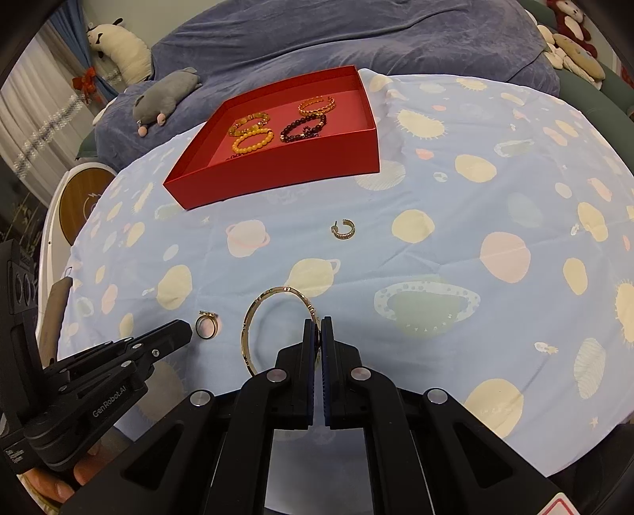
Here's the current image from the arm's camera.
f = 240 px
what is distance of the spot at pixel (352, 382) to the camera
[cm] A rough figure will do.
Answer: about 7 centimeters
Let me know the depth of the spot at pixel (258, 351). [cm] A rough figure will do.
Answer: about 16 centimeters
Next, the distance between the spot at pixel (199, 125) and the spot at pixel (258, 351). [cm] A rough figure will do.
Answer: about 52 centimeters
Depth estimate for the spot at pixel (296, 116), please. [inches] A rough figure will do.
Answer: about 13 inches
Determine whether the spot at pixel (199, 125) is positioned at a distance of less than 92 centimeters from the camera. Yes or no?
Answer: yes
